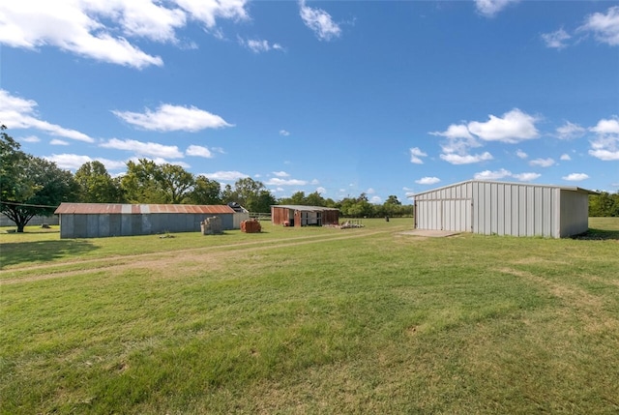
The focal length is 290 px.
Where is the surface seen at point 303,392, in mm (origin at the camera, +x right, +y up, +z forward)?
(-65, -1896, 2961)

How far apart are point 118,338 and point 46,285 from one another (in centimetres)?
453

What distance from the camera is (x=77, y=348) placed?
377cm

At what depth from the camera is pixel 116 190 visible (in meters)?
49.4

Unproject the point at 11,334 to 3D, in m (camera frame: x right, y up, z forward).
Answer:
(-4.30, -1.83, 4.16)

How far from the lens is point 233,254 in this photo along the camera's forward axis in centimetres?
1147

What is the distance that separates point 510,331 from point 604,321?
67.1 inches

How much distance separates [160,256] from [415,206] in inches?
725

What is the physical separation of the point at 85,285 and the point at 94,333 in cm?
339

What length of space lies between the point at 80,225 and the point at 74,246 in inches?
347

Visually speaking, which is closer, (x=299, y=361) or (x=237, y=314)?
(x=299, y=361)

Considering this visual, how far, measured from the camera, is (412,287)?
6.35 metres

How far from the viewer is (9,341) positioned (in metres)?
3.94

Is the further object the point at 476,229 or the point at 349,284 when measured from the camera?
the point at 476,229

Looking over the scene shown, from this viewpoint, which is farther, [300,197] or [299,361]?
[300,197]

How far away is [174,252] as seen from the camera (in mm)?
12406

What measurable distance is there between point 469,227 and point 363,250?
10836 mm

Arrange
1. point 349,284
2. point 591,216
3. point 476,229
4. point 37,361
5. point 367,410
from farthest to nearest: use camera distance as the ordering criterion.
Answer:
point 591,216 → point 476,229 → point 349,284 → point 37,361 → point 367,410

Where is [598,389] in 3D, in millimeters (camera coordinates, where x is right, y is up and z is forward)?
(2916, -1836, 2914)

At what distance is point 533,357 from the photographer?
3514 millimetres

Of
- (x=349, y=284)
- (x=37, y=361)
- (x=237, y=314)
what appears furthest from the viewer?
(x=349, y=284)

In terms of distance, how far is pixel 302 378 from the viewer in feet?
10.4

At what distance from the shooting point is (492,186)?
58.4ft
